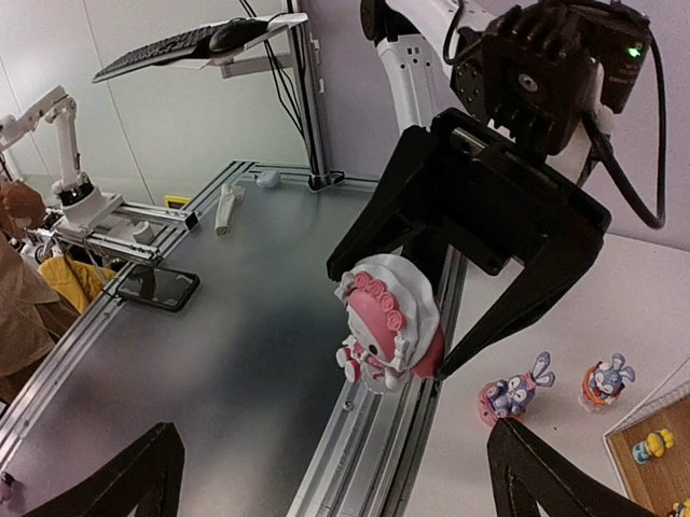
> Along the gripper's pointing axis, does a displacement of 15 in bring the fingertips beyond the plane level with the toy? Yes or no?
yes
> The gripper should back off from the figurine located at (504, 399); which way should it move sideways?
left
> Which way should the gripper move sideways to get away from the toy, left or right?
left
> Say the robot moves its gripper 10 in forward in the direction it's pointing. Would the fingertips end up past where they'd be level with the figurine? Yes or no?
yes
